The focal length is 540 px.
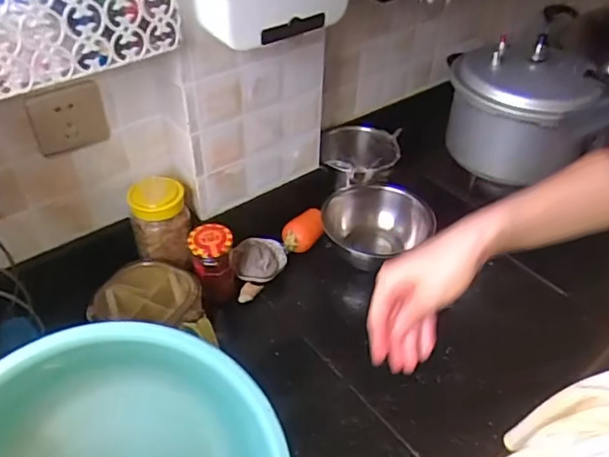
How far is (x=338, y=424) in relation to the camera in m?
0.70

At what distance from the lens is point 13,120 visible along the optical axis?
2.134 ft

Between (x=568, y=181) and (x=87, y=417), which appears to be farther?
(x=87, y=417)

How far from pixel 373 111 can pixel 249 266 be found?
47.1cm

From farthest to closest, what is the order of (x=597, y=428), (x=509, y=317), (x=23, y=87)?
(x=509, y=317)
(x=23, y=87)
(x=597, y=428)

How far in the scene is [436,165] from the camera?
4.113 feet

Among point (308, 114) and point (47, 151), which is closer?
point (47, 151)

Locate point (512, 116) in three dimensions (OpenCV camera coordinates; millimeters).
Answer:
(335, -181, 862)

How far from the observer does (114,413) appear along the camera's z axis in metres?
0.67

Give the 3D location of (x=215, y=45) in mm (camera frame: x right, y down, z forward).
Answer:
(-110, -226, 661)

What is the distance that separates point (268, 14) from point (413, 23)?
46.0 cm

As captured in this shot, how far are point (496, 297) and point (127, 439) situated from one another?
0.59 m

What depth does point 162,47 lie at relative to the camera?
623mm

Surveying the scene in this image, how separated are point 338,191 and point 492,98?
29.9cm

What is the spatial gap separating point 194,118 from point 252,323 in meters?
0.33

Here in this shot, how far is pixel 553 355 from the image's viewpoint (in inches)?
34.33

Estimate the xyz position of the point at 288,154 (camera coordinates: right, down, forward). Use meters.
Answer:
(-0.027, -0.126, 0.920)

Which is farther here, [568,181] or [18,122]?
[18,122]

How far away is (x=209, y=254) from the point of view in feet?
2.54

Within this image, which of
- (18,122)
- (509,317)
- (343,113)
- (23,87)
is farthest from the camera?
(343,113)

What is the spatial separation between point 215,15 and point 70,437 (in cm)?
55.6

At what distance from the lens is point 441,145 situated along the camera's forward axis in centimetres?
123.7

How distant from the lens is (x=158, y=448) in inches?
26.95
